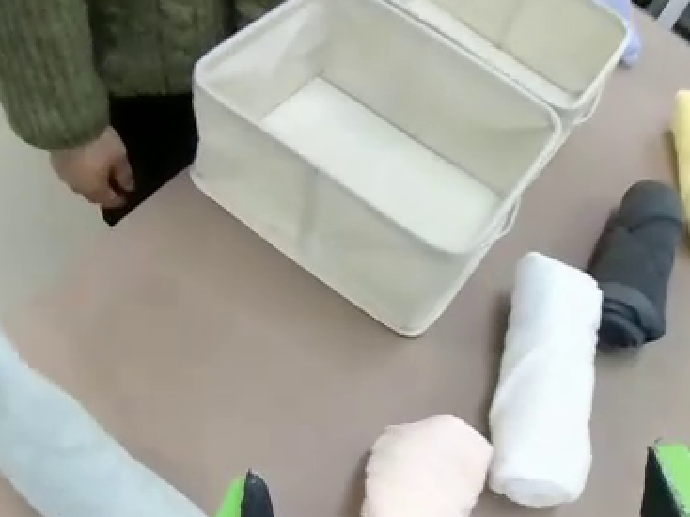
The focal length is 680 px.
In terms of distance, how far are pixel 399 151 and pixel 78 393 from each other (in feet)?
1.34

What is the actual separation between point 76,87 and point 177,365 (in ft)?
0.95

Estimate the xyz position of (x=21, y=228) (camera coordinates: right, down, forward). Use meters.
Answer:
(-0.798, -0.078, 1.555)

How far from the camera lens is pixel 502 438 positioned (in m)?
0.53

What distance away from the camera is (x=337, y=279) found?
61.4cm

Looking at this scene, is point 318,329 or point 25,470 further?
point 318,329

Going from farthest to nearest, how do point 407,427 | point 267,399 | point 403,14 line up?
point 403,14, point 267,399, point 407,427

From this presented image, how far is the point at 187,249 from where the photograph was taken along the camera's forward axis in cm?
62.1

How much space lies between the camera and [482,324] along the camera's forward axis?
64.3cm

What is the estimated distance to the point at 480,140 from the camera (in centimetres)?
68.5

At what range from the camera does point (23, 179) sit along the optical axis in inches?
64.07

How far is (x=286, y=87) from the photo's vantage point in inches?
27.71

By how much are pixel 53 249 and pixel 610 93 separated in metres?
1.28

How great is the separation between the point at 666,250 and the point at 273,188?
0.40 meters

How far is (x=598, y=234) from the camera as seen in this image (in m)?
0.73

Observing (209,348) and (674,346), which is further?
(674,346)

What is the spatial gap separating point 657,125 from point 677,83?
0.13 meters

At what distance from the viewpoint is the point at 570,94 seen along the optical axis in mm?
831

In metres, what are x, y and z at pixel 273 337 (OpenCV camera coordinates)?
(-0.063, 0.069, 0.594)

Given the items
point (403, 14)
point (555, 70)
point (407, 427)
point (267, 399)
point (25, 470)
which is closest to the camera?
point (25, 470)

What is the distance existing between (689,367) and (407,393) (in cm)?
32.4

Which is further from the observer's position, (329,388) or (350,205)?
(329,388)

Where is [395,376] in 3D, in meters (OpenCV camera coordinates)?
(0.045, 0.105, 0.598)
